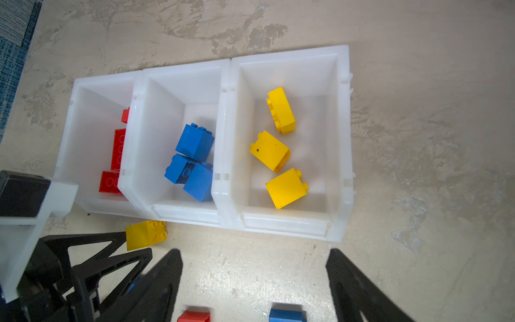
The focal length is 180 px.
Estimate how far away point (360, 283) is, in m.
0.07
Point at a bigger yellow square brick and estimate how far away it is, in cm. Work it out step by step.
Position in the image: (287, 188)
Endpoints: (270, 196), (300, 180)
Size in the image = √((300 - 270)² + (196 - 180)²) = 34 px
Actual size ≈ 3.8 cm
Distance from the camera = focal length · actual size / size in the image = 180 · 3.8 / 34 = 20.1 cm
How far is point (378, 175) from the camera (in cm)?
21.8
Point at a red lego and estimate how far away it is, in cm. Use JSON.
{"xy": [118, 132], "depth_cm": 29.6}
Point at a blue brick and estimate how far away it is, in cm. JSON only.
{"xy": [197, 187], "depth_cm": 23.6}
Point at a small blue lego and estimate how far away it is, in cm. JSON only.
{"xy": [195, 141], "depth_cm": 24.6}
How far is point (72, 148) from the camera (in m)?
0.25
